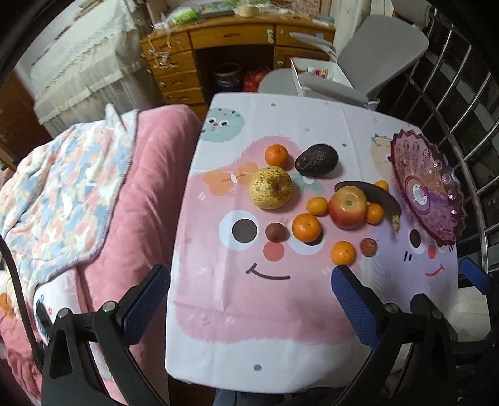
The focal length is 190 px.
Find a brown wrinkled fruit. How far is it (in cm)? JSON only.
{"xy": [276, 233], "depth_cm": 28.9}
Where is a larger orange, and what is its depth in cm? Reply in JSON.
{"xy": [305, 227], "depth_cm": 27.7}
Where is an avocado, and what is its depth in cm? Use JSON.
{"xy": [317, 161], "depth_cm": 30.3}
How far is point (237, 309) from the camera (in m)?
0.270
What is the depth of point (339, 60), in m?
0.646
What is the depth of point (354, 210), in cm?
26.2
